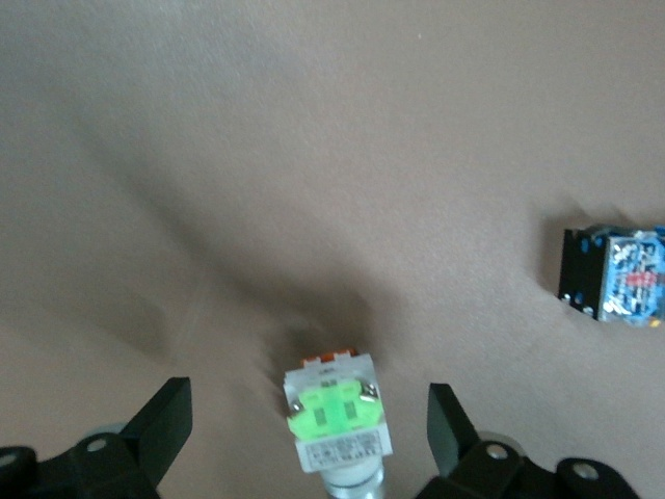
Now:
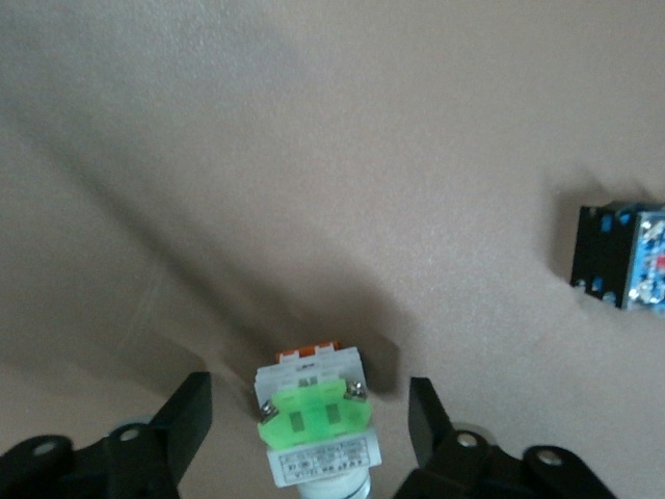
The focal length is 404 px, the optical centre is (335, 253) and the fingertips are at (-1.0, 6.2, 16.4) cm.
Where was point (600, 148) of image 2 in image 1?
[580, 178]
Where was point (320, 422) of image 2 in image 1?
[340, 417]
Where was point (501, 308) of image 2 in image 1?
[496, 318]
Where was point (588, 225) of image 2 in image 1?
[571, 246]
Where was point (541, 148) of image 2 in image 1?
[527, 179]
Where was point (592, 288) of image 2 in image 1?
[575, 301]
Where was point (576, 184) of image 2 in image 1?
[560, 210]
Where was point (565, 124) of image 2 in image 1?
[548, 158]
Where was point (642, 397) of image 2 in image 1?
[629, 397]
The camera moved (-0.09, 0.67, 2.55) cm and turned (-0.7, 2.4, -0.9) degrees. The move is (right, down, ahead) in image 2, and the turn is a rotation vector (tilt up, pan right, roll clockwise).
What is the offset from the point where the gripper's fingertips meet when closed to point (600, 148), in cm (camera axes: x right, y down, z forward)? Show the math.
Match in image 1: (580, 178)
Lens distortion: small
Without the rotation = (580, 178) rotated by (0.7, -2.4, 0.9) degrees = (559, 178)
Disparity in x = 559 - 600 = -41 px
Pixels from centre = 559 - 335 = 224 px
Depth = (focal length · move right - pixels from centre · move ahead) / disparity = (404 · (-0.09) - 224 · 2.55) / (-41) = (-36.36 - 571.2) / (-41) = -607.56 / (-41) = 14.8 cm
Right of the camera = (x - centre x) · depth / focal length = (600 - 335) · 14.8 / 404 = 9.7 cm
Down from the camera = (y - centre y) · depth / focal length = (148 - 253) · 14.8 / 404 = -3.8 cm
Offset = (right, down, depth) - fingertips = (9.7, -3.8, 14.8) - (-1.0, 6.2, 16.4) = (10.7, -10.0, -1.6) cm
Between the fingers? no
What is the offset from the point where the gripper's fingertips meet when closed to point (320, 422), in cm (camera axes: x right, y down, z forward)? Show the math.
Match in image 1: (340, 417)
Lens distortion: small
Without the rotation = (340, 417) rotated by (0.7, -2.4, 0.9) degrees = (321, 411)
Disparity in y = 411 - 422 = -11 px
Pixels from centre = 411 - 253 = 158 px
Depth = (focal length · move down - pixels from centre · move ahead) / disparity = (404 · 0.67 - 158 · 2.55) / (-11) = (270.68 - 402.9) / (-11) = -132.22 / (-11) = 12.0 cm
Right of the camera = (x - centre x) · depth / focal length = (320 - 335) · 12.0 / 404 = -0.4 cm
Down from the camera = (y - centre y) · depth / focal length = (422 - 253) · 12.0 / 404 = 5.0 cm
Offset = (right, down, depth) - fingertips = (-0.4, 5.0, 12.0) - (-1.0, 6.2, 16.4) = (0.6, -1.2, -4.4) cm
Between the fingers? maybe
